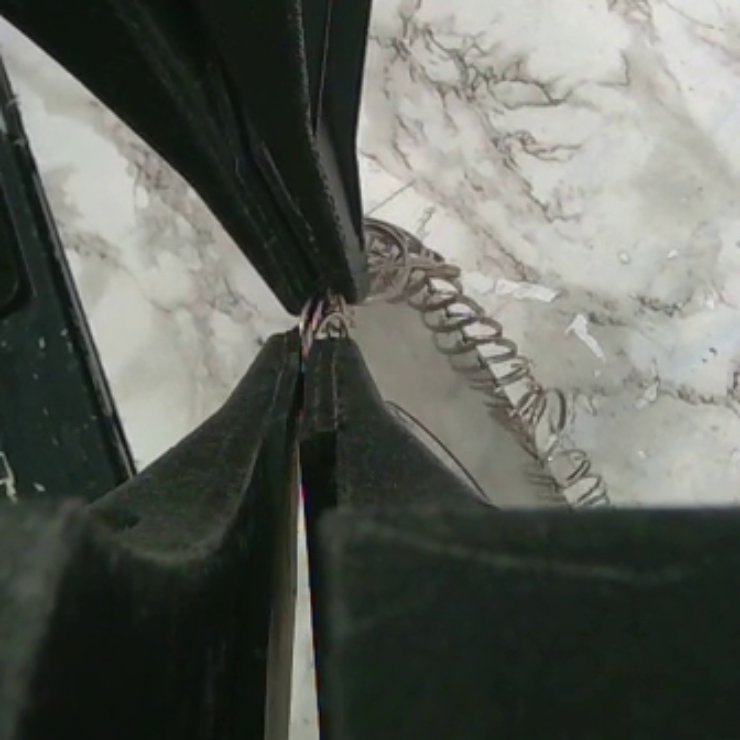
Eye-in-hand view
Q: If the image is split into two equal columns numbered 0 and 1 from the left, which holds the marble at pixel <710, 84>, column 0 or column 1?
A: column 1
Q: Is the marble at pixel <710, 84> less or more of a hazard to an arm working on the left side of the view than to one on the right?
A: less
